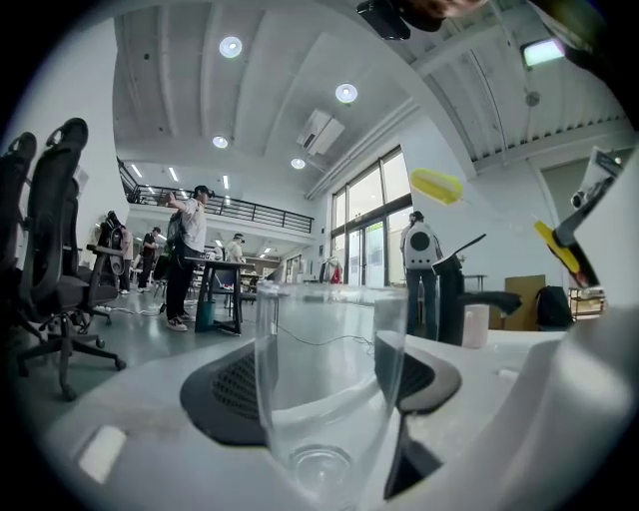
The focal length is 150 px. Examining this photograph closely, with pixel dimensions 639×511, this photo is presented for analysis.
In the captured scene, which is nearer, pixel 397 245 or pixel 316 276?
pixel 397 245

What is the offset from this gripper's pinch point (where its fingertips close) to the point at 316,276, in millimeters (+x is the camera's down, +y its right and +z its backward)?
(607, -306, -5566)

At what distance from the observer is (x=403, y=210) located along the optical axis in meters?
3.098

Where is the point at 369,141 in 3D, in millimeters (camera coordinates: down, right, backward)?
(-3238, 1253, -3388)

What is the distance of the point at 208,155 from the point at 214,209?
2452 millimetres

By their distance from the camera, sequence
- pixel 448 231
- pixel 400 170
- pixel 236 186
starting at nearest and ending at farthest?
pixel 448 231, pixel 400 170, pixel 236 186

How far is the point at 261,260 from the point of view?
7125 mm

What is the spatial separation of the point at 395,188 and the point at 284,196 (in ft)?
14.604

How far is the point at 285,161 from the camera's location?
17.918 feet

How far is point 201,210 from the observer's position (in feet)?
4.473

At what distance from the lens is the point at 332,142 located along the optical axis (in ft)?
12.962

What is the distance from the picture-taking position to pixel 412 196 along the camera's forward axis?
264.4 centimetres

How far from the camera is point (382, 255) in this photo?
356.3 cm

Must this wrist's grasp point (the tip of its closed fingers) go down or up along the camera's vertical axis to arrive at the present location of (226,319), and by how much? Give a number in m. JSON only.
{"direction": "down", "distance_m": 0.719}

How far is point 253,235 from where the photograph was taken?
5.198m

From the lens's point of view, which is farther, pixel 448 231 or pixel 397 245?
pixel 397 245

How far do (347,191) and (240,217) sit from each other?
409.5 centimetres

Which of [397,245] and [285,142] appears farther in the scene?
[285,142]

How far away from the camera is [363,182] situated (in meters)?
4.342

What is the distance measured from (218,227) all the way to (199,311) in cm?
439.4

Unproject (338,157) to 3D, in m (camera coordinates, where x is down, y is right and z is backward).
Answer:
(-3.743, 0.549, -4.850)

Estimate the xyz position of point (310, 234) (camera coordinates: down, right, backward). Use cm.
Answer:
(-108.1, -58.2, -625.1)

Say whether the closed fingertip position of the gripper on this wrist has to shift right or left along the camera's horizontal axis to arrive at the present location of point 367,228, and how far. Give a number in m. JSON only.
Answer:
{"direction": "right", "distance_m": 1.227}

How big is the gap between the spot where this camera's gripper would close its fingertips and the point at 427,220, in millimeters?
3026

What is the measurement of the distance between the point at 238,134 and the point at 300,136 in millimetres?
2554

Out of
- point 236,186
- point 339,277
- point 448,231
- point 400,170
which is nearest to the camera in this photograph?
point 448,231

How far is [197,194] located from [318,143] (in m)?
4.086
